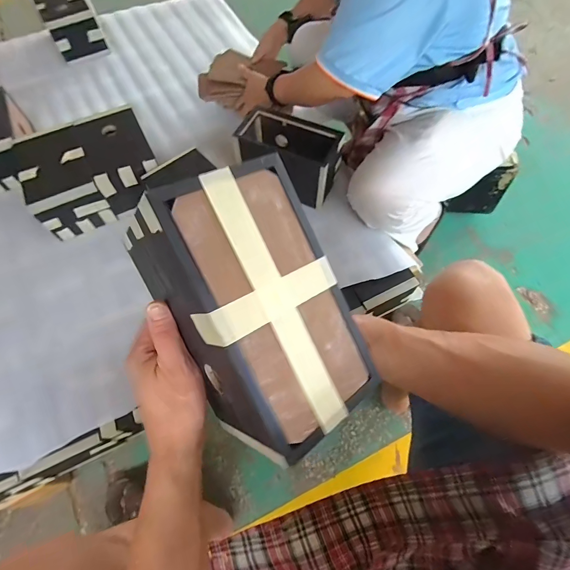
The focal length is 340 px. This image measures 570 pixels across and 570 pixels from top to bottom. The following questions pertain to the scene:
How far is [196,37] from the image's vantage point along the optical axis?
1173 mm

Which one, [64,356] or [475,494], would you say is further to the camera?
[64,356]

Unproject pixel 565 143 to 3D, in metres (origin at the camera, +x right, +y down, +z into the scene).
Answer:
(1.164, -0.587, 1.396)

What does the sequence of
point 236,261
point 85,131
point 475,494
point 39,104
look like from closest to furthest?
point 236,261 < point 475,494 < point 85,131 < point 39,104

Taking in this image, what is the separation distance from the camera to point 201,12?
48.79 inches

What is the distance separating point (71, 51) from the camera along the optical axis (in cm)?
109.2

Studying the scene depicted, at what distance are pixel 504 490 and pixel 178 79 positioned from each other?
1.244m

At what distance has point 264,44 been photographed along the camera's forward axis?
3.111ft

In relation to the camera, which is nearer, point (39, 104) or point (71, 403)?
point (71, 403)

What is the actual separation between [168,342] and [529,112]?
1.820 m

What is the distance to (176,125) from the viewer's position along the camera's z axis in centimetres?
96.0

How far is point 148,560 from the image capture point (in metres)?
0.260

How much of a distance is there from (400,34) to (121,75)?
887 millimetres

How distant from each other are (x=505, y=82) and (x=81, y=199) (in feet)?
3.082

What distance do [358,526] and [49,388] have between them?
562mm

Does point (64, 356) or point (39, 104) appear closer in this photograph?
point (64, 356)

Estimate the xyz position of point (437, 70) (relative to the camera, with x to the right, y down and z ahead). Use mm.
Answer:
(313, -441, 690)

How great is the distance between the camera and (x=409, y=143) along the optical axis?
70.1 cm

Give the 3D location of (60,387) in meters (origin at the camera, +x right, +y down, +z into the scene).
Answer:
(-0.405, 0.186, 0.608)

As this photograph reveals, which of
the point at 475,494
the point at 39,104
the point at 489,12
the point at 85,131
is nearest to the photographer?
the point at 475,494

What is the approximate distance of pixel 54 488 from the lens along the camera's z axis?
75.1cm

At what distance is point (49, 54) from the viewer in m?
1.112

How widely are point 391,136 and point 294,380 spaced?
678 mm
